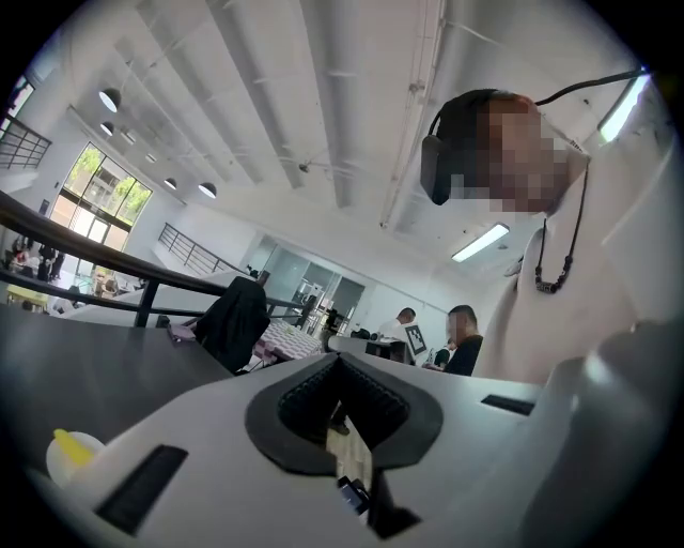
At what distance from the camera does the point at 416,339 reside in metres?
0.272

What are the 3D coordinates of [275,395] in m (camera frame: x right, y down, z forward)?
(-0.029, 0.052, 0.056)

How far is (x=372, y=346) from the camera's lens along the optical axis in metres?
0.236

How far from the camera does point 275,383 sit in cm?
6.5

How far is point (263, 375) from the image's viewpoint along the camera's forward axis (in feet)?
0.236

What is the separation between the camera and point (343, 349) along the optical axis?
8.97 inches

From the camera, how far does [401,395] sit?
0.057 meters

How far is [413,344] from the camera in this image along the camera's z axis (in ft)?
0.853

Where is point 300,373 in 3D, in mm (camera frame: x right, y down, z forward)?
(-23, 54, 78)

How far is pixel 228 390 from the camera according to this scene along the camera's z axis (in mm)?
54

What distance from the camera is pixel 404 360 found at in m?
0.225

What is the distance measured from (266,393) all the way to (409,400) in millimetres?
61

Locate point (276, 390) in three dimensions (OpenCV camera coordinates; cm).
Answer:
(-3.0, 5.3, 6.0)
